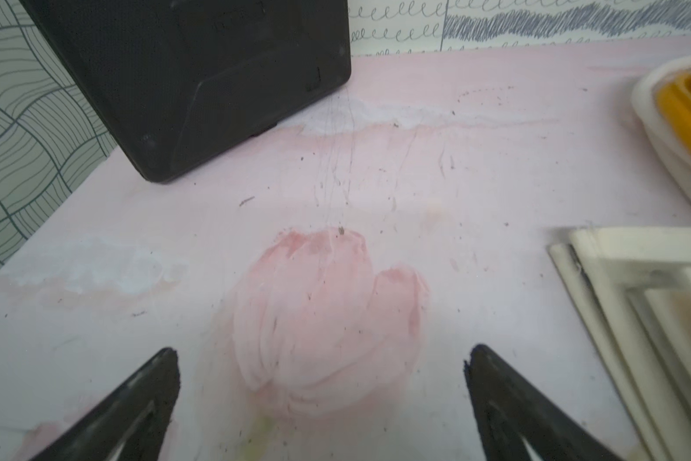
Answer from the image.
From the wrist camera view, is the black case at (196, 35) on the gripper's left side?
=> Yes
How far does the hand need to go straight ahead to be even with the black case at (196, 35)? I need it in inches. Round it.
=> The black case at (196, 35) is 7 inches ahead.
